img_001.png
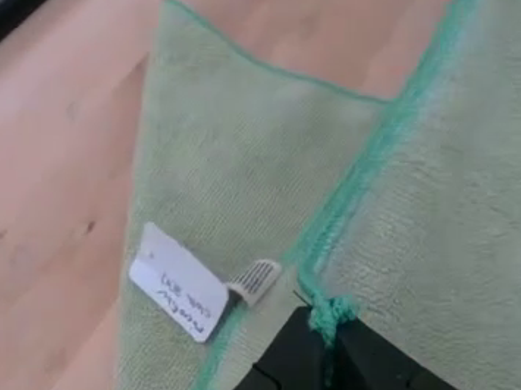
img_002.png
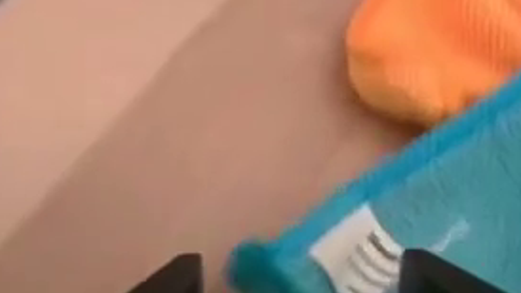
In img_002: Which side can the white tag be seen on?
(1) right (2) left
1
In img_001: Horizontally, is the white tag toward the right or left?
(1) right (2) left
2
